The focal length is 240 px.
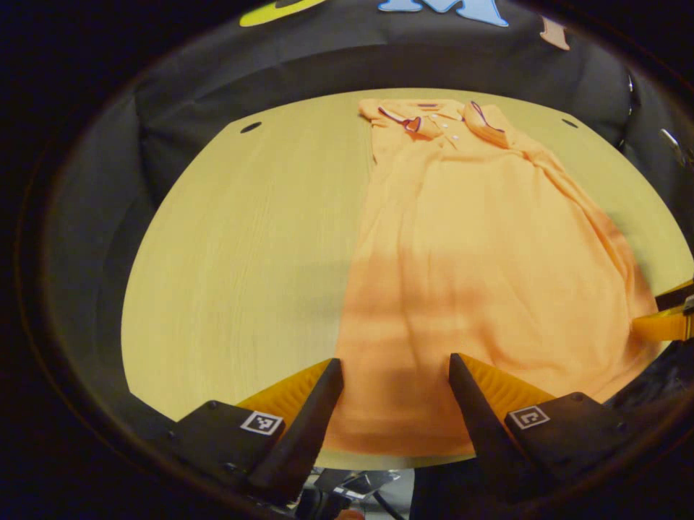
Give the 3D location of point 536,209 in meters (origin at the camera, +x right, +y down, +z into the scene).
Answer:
(0.197, -0.064, 0.179)

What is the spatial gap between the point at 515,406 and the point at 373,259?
0.511ft

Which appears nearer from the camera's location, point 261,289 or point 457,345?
point 457,345

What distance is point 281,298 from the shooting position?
189 mm

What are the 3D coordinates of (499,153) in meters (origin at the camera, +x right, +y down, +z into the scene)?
(0.203, -0.175, 0.238)

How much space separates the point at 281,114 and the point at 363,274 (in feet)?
1.855

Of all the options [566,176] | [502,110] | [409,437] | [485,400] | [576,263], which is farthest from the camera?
[502,110]

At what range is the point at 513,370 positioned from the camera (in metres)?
0.113

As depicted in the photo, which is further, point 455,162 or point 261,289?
point 455,162

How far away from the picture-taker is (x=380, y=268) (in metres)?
0.183

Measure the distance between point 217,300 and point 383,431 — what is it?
19.4cm

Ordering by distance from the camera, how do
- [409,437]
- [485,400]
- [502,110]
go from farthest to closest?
[502,110], [409,437], [485,400]

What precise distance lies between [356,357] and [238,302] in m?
0.122

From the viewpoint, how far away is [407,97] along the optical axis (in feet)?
1.386

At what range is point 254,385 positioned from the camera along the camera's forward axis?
0.501 feet

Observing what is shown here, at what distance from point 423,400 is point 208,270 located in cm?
24.9

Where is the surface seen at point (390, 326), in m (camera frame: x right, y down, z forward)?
(0.030, 0.054, 0.157)

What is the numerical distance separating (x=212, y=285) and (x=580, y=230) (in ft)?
1.323

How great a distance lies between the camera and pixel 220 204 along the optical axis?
11.41 inches

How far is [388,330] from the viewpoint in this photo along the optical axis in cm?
15.5

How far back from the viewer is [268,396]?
93 millimetres

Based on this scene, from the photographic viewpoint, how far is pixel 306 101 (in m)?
0.505

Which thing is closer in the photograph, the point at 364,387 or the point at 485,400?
the point at 485,400
